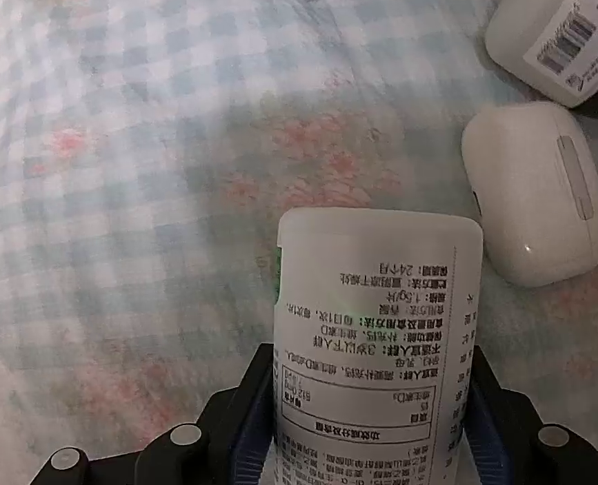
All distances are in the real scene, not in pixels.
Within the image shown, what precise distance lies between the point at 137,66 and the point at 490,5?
138 mm

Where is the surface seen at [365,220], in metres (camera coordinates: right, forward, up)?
(0.013, 0.082, 0.004)

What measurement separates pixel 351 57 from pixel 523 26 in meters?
0.059

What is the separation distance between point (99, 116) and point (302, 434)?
13.2 centimetres

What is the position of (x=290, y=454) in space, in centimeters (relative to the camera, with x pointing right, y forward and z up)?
(-0.4, 9.4, -5.1)

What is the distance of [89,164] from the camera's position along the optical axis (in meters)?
0.144

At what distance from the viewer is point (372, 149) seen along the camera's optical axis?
13.3 centimetres

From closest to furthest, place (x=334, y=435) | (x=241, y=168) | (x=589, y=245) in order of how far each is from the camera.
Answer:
(x=334, y=435)
(x=589, y=245)
(x=241, y=168)

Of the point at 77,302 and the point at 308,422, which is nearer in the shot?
the point at 308,422

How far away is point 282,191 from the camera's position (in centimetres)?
13.4

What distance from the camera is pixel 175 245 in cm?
13.7

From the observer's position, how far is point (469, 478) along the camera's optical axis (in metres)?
0.119

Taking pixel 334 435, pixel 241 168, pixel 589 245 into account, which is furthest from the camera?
pixel 241 168

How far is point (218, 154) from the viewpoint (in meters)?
0.138

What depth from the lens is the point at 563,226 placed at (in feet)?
0.357

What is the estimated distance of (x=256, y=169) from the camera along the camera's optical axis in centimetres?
13.6

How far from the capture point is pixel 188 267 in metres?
0.135

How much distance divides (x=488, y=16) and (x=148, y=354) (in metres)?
0.174

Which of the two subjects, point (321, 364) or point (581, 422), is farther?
point (581, 422)

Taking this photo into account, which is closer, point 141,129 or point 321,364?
point 321,364

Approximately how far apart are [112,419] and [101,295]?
44mm

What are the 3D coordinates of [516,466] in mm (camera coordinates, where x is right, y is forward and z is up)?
(39, 64, -43)

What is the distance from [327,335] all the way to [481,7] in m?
0.136
